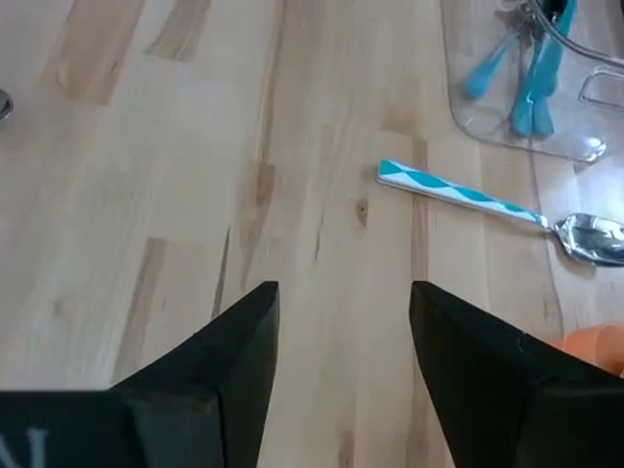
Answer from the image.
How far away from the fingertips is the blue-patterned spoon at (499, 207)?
About 22.4 centimeters.
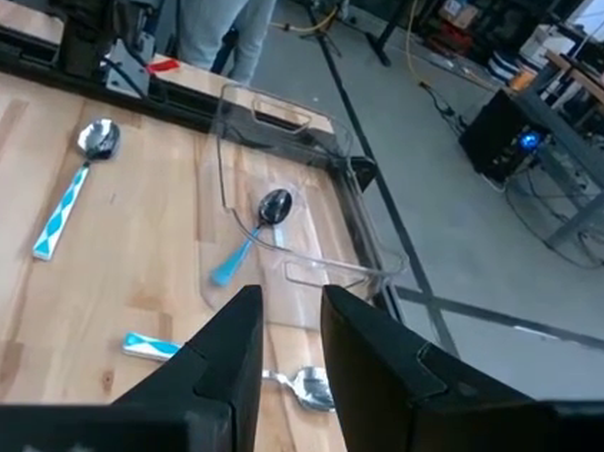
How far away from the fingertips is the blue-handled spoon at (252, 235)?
About 40.6 centimeters.
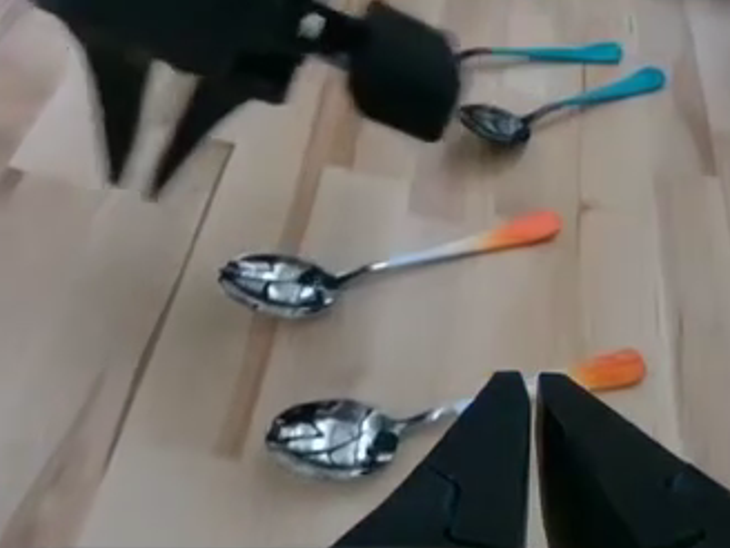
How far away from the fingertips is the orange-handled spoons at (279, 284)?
About 20.1 centimeters.
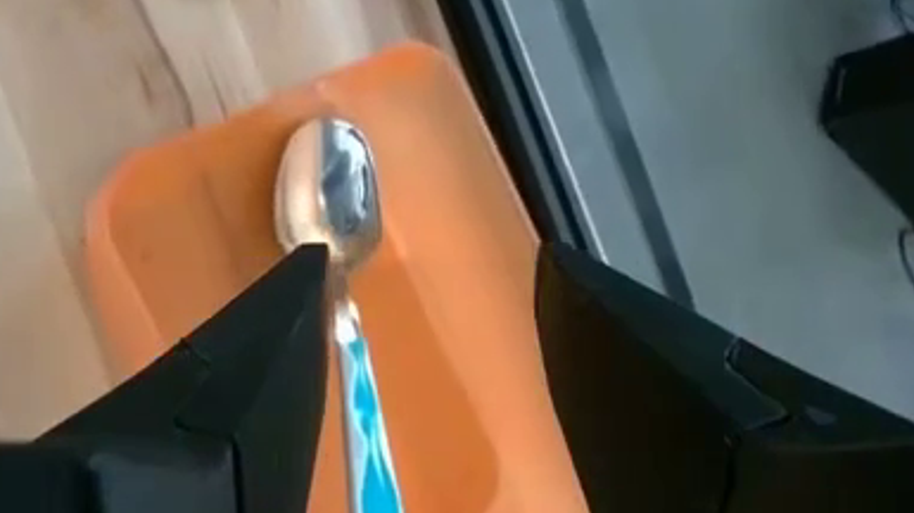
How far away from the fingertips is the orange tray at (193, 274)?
About 17.0 centimeters.
